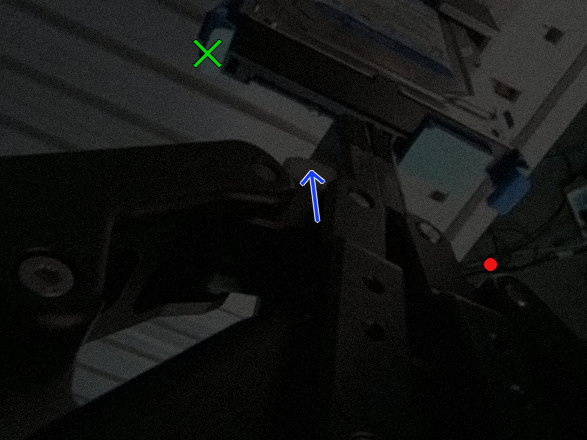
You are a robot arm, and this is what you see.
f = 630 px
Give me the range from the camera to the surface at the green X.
191 millimetres
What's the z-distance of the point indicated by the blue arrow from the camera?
138 millimetres
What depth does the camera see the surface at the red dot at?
1473 millimetres
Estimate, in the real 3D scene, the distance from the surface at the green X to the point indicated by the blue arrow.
73 millimetres
